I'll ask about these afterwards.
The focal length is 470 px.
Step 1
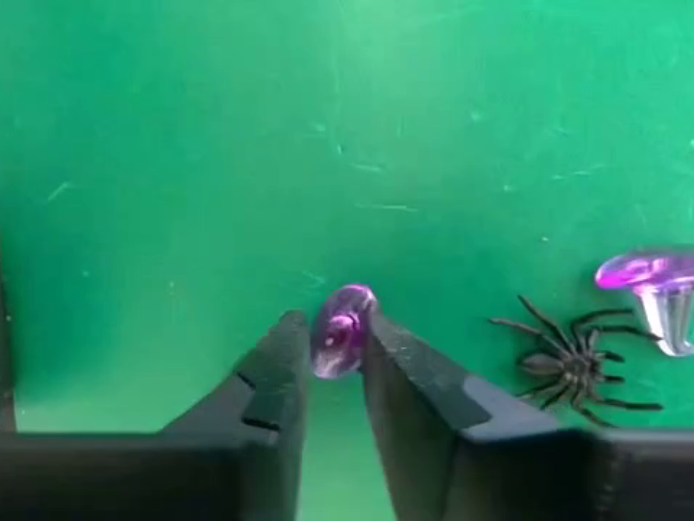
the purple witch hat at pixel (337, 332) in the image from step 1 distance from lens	109 millimetres
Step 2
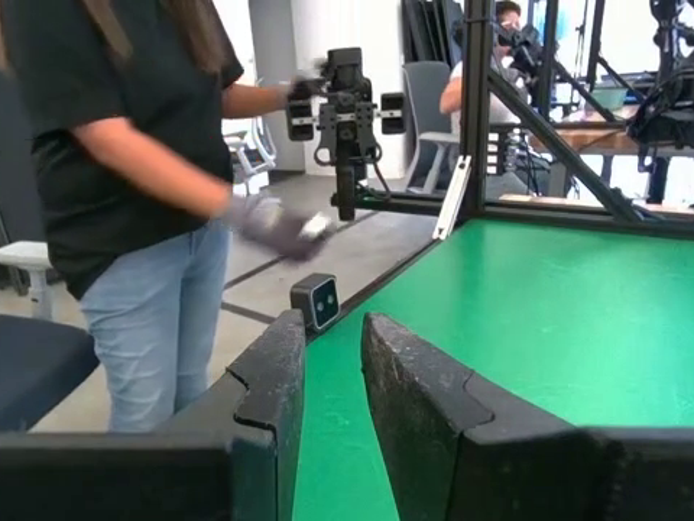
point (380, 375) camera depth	92 millimetres
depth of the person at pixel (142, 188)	656 millimetres
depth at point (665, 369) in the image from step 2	390 millimetres
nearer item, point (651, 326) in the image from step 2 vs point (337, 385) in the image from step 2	Point (337, 385) in the image from step 2
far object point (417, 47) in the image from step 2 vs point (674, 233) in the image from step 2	Point (417, 47) in the image from step 2
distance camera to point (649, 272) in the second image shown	582 millimetres
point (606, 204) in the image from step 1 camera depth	105 millimetres
